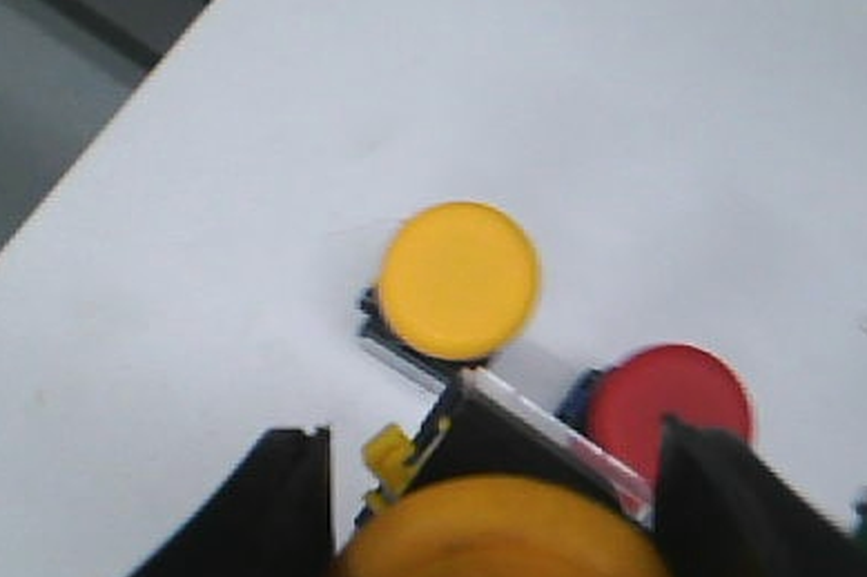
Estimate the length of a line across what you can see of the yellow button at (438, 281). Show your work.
Real span ≈ 3.6 cm
Endpoints: (380, 281), (538, 281)
Span in the image = 538 - 380 = 158 px
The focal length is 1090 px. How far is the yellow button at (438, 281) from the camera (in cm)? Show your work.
Depth = focal length × real span / span in the image = 1090 × 3.6 / 158 = 24.8 cm
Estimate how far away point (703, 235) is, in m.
0.341
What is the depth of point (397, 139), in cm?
33.6
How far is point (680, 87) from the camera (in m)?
0.353
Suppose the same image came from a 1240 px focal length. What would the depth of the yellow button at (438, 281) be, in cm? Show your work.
Depth = focal length × real span / span in the image = 1240 × 3.6 / 158 = 28.3 cm
